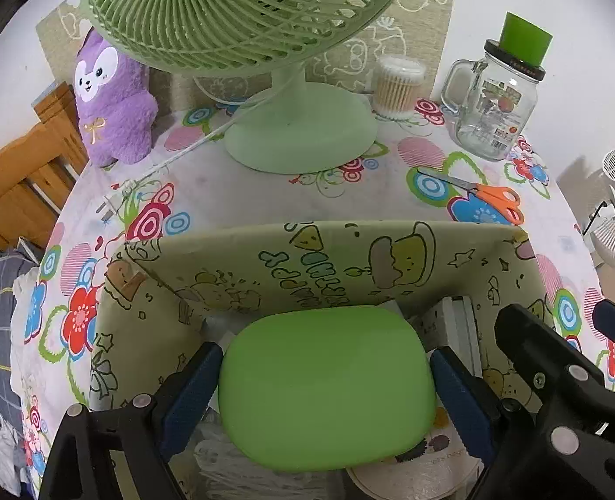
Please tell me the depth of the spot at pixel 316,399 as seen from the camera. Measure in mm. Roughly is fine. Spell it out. Ninety-one millimetres.
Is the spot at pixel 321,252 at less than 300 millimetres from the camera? Yes.
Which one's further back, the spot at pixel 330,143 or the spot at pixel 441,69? The spot at pixel 441,69.
